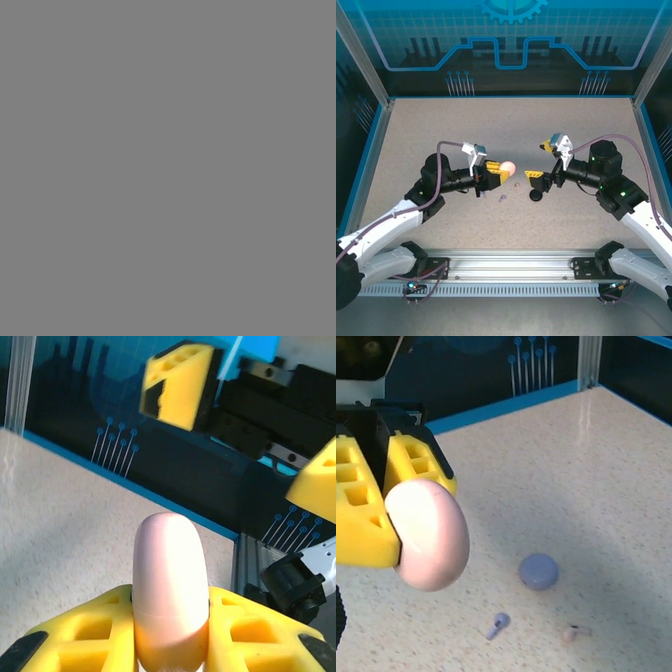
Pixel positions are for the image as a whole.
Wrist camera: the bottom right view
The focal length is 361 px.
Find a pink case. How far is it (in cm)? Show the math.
Location: (426, 533)
Opposite edges: (420, 479), (439, 590)
Span in pixels = sqrt((439 - 420)**2 + (590 - 479)**2) = 113 px
True span ~ 4.7 cm
Depth = focal length * true span / span in pixels = 361 * 4.7 / 113 = 15.0 cm
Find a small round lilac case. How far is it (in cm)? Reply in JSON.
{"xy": [538, 571], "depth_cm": 45.4}
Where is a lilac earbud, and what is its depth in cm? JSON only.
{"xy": [498, 624], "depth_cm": 41.2}
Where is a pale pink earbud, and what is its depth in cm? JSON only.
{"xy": [570, 634], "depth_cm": 39.9}
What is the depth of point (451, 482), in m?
0.19
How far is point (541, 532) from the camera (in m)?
0.53
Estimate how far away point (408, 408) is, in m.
0.23
